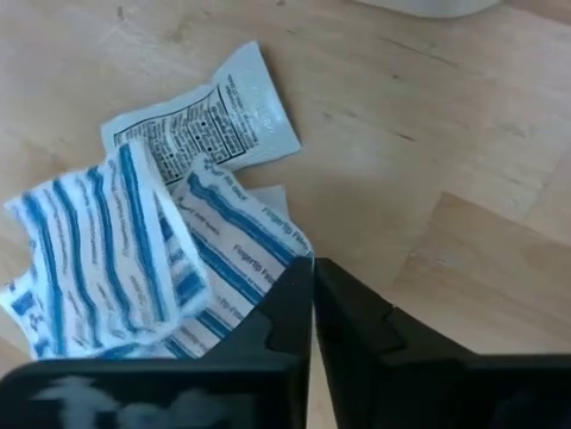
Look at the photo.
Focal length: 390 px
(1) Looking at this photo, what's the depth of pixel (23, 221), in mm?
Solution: roughly 133 millimeters
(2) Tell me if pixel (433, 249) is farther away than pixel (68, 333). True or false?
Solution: false
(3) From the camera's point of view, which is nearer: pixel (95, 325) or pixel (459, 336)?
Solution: pixel (459, 336)
